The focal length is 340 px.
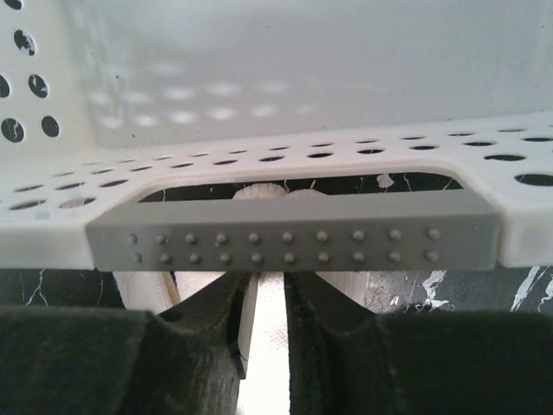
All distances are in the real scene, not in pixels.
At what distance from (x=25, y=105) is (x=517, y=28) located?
173mm

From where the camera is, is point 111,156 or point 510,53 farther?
point 111,156

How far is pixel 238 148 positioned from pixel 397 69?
65 millimetres

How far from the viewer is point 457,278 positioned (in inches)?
5.76

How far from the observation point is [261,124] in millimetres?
138

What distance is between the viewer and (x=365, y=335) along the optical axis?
0.106 ft

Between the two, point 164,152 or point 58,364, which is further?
point 164,152

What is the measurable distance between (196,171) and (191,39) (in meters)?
0.066

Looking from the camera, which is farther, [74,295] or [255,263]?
[74,295]

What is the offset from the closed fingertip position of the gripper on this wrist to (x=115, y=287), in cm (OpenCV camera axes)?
(-8.4, 2.1, 3.1)

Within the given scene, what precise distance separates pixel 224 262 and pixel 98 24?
0.413ft

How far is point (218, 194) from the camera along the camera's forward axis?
152mm

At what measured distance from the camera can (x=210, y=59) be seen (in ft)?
0.436

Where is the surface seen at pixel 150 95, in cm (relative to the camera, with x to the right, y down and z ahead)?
(-5.3, -4.8, 14.1)

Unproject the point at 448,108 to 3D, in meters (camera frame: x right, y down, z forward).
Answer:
(0.063, -0.038, 0.124)

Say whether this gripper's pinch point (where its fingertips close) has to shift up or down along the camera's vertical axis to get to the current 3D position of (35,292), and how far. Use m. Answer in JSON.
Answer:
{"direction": "down", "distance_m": 0.027}

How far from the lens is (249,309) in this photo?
0.311 feet

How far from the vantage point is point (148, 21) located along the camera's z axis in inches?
5.19

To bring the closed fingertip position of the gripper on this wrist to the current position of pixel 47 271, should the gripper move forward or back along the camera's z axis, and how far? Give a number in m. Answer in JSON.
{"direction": "forward", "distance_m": 0.037}

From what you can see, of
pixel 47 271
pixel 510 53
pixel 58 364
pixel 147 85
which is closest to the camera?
pixel 58 364

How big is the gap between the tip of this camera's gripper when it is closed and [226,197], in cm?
3.3

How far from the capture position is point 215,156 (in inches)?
4.72

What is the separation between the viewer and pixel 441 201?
6.1 centimetres

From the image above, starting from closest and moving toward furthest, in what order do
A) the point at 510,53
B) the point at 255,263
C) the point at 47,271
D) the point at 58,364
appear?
the point at 58,364, the point at 255,263, the point at 510,53, the point at 47,271

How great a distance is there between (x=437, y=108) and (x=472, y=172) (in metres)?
0.063

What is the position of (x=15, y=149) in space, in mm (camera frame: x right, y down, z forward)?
(-91, -22, 117)

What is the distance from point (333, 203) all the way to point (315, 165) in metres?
0.028
